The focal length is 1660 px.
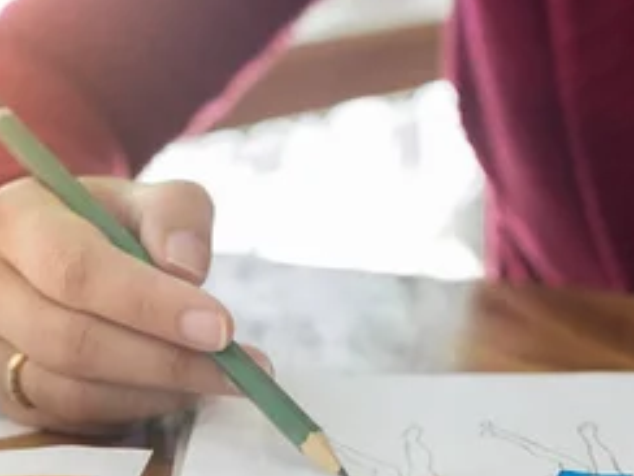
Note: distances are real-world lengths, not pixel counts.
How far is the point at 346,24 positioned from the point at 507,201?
68 centimetres

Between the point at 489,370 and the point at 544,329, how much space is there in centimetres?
7

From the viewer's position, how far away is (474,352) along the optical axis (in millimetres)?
738

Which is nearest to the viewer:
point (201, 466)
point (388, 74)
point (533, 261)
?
point (201, 466)

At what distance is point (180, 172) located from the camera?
1702 mm

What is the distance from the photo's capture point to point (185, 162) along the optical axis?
171cm

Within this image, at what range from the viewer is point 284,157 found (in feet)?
5.85

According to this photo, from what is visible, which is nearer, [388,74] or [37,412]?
[37,412]

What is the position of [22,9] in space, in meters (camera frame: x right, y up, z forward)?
(-0.15, 0.12, 0.88)

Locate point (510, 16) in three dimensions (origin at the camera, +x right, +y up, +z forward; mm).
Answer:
(115, 131, 1003)

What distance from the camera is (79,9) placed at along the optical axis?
2.88 ft

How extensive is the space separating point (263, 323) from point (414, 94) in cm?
111

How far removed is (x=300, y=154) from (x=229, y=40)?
82 cm

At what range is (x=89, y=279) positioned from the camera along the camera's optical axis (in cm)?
63

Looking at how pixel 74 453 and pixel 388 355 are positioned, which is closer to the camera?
pixel 74 453

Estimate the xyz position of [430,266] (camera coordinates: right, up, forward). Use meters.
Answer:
(0.13, -0.03, 1.87)

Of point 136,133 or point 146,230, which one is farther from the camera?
point 136,133

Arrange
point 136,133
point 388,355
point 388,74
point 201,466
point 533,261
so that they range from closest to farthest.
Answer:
1. point 201,466
2. point 388,355
3. point 136,133
4. point 533,261
5. point 388,74

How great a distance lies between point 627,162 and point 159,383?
16.0 inches

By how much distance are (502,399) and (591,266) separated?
1.31ft

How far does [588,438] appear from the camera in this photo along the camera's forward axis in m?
0.61

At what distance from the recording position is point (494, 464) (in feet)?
1.92

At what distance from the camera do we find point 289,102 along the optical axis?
5.18 feet
